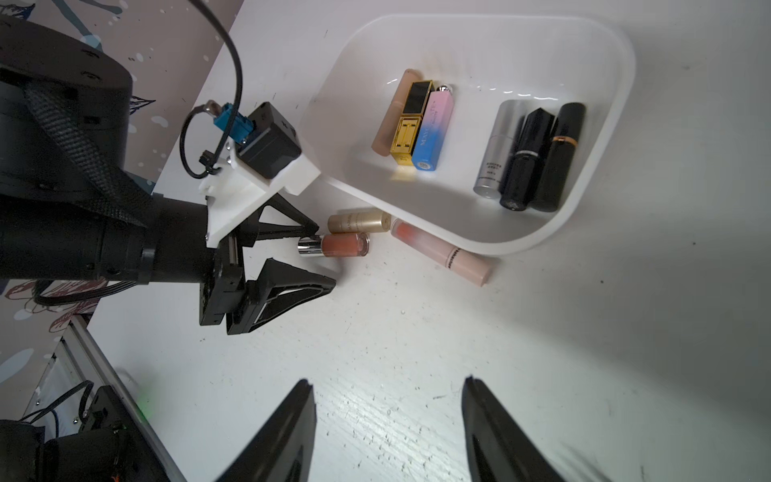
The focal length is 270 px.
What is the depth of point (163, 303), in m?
0.394
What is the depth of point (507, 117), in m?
0.227
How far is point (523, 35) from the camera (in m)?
0.217
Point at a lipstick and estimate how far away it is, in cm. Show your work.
Pixel: (526, 163)
Edges: (511, 209), (545, 111)
Size in pixels = √((545 − 511)² + (209 − 111)²) = 104 px
Physical size ≈ 7.8 cm
Distance = focal length × physical size / size in pixels = 270 × 7.8 / 104 = 20.2 cm
